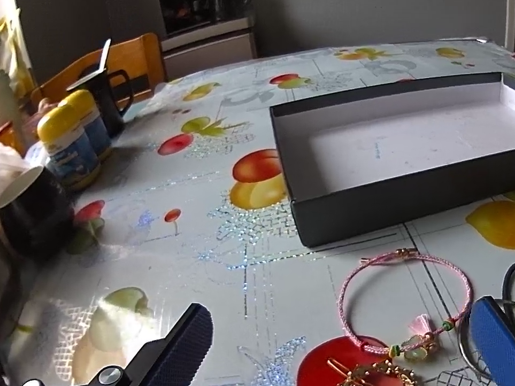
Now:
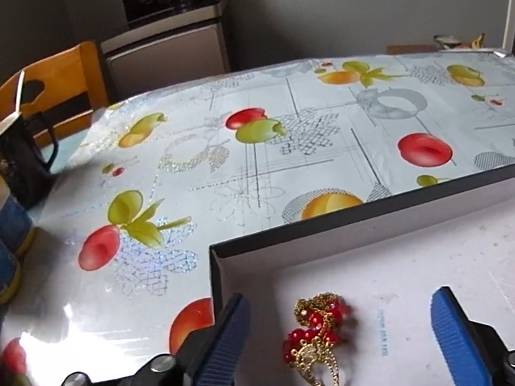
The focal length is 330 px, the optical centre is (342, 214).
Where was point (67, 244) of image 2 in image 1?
[146, 147]
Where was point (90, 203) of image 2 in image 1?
[164, 128]
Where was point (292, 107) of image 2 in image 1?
[317, 71]
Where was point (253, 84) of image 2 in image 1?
[287, 63]
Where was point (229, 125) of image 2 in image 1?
[272, 83]
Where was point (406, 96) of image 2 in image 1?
[401, 63]
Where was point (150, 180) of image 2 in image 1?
[215, 111]
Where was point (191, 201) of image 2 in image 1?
[249, 115]
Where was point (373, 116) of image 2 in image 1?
[376, 73]
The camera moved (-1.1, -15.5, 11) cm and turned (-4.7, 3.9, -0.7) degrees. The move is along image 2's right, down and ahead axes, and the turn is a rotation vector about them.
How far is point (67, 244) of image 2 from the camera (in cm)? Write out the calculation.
Same point in image 1: (146, 147)
Lens distortion: too large to triangulate
Depth by eye ≈ 24.7 cm
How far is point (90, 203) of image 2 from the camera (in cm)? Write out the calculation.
Same point in image 1: (164, 128)
Lens distortion: too large to triangulate
Depth by eye ≈ 28.8 cm
